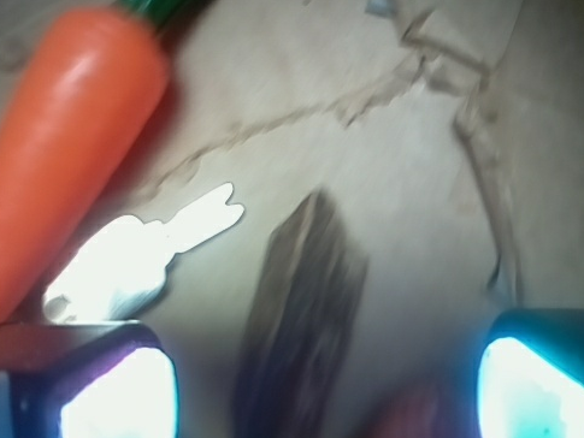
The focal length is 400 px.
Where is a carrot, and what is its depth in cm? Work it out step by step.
Position in the image: (94, 81)
Opposite edges: (17, 86), (128, 150)
Size in pixels = √((128 - 17)² + (150 - 86)²) = 128 px
Physical size ≈ 2.8 cm
Distance from the camera = focal length × physical size / size in pixels = 400 × 2.8 / 128 = 8.8 cm
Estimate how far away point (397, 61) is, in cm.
10.6
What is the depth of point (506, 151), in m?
0.102
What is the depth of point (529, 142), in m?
0.101
